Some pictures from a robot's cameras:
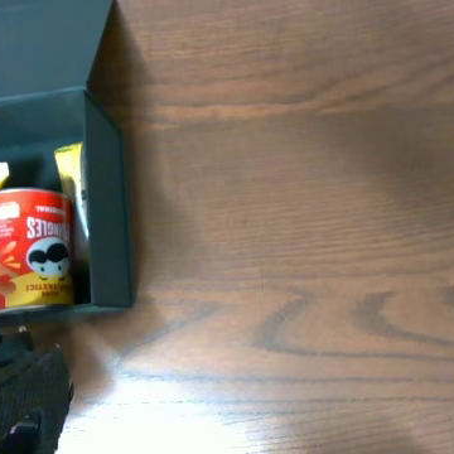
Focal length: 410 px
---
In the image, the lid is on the left.
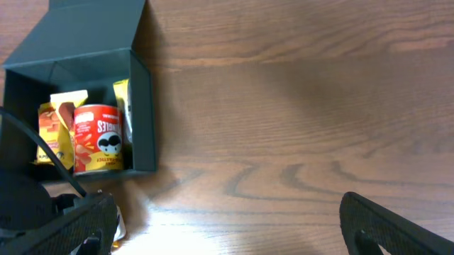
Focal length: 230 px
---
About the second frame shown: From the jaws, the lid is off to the left as seen in the photo.
